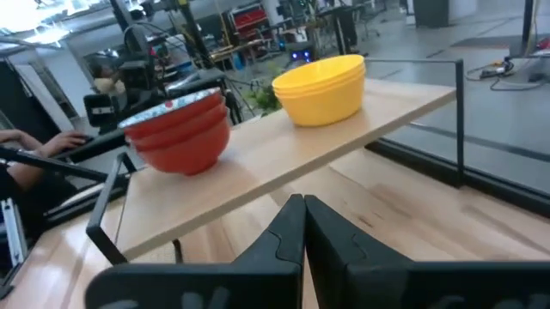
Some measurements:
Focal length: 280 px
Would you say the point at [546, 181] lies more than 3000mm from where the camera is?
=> no
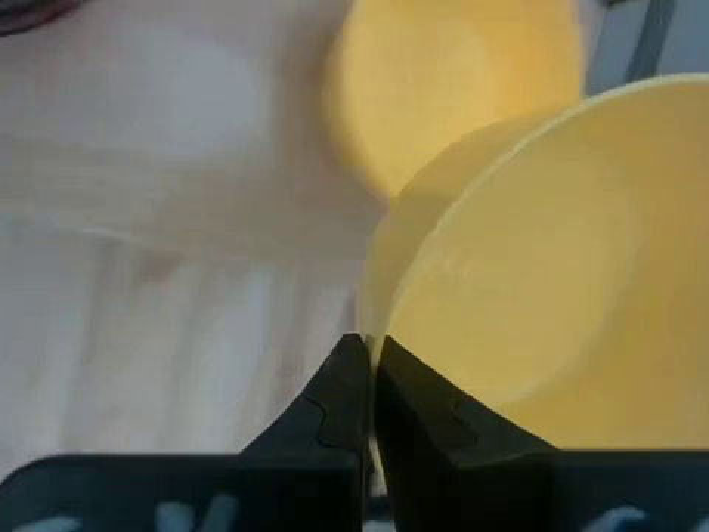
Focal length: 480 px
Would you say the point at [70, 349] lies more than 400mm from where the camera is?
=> no
